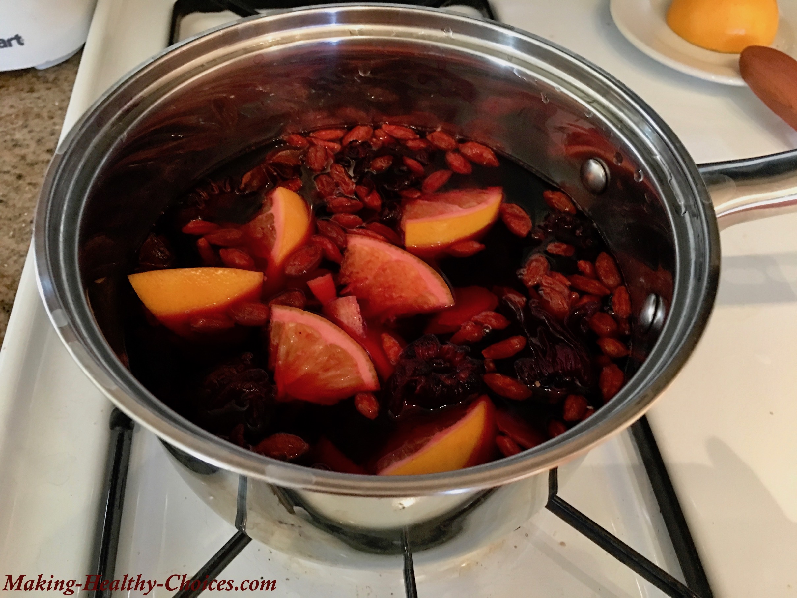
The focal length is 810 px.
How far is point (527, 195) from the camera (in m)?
0.384
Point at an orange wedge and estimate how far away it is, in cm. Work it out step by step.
Position in the image: (194, 292)
Edge pixels: (139, 296), (261, 285)
Size in the image = sqrt((261 - 139)^2 + (296 - 285)^2) = 122 px
Real size: about 4.8 cm
Distance = focal length * real size / size in the image = 810 * 4.8 / 122 = 31.9 cm
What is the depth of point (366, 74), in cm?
36.7
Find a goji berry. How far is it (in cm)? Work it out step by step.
Position in the image: (282, 446)
Edge pixels: (253, 447), (309, 446)
Size in the image = sqrt((309 - 253)^2 + (447 - 446)^2) = 56 px
Real size: about 2.0 cm
Distance = focal length * real size / size in the image = 810 * 2.0 / 56 = 28.9 cm
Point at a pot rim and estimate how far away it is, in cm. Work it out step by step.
Position in the image: (343, 482)
Edge pixels: (37, 281), (707, 310)
Size in the image = sqrt((707 - 37)^2 + (310 - 281)^2) = 671 px
Real size: about 18.9 cm
Distance = focal length * real size / size in the image = 810 * 18.9 / 671 = 22.8 cm
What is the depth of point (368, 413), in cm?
29.6
